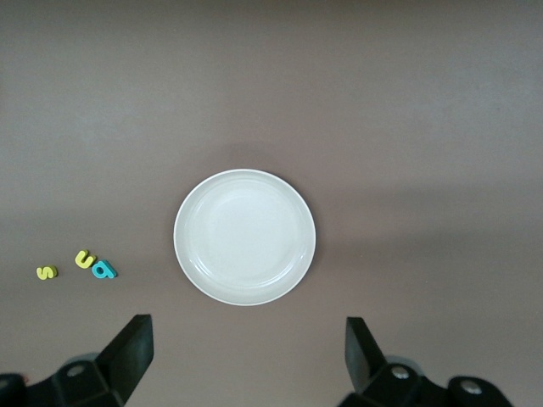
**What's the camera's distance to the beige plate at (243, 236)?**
roughly 48 centimetres

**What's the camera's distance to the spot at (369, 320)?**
roughly 50 centimetres

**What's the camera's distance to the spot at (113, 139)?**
roughly 46 centimetres

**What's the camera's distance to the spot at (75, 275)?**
roughly 50 centimetres

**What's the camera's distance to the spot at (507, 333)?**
roughly 50 centimetres

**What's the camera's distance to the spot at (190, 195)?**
roughly 45 centimetres

